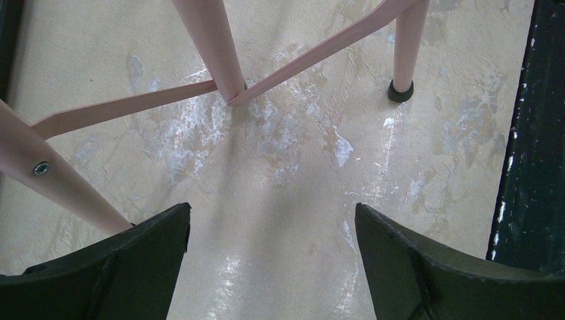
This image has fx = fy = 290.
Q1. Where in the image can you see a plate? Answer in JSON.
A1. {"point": null}

